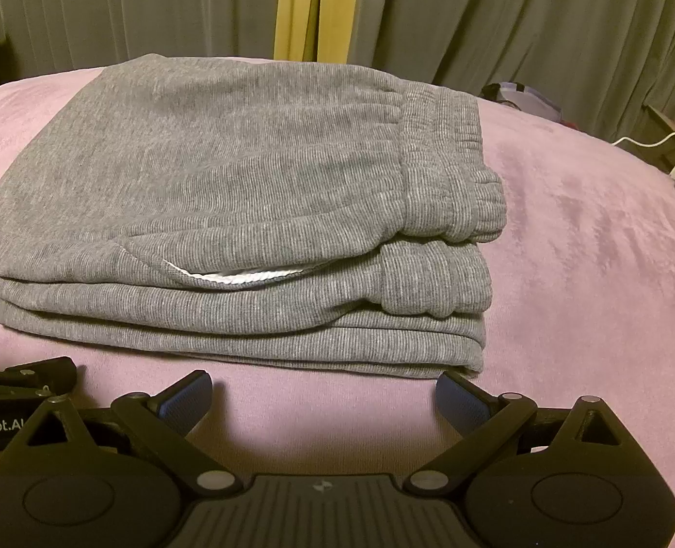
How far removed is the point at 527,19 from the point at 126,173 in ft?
4.03

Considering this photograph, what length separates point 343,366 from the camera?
140 mm

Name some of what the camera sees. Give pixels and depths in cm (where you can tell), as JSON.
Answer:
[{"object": "white cable", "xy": [633, 141]}, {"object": "pink blanket", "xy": [586, 251], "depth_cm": 21.1}]

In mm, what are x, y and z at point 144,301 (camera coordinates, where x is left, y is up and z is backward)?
(75, -10, -123)

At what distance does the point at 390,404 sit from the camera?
136 millimetres

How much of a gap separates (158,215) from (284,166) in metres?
0.06

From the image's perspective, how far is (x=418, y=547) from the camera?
0.130ft

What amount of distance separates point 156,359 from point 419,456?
115 millimetres

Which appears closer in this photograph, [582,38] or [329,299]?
[329,299]

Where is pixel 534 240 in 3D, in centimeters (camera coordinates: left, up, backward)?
(-13.1, 2.3, -21.1)

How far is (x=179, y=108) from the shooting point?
6.55 inches

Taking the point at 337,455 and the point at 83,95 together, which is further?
the point at 83,95

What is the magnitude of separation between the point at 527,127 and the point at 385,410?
0.34m

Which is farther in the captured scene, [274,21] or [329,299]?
[274,21]

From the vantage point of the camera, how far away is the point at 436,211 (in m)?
0.14

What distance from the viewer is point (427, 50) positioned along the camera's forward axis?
36.53 inches

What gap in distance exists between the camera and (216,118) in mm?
169

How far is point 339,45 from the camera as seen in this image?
933mm
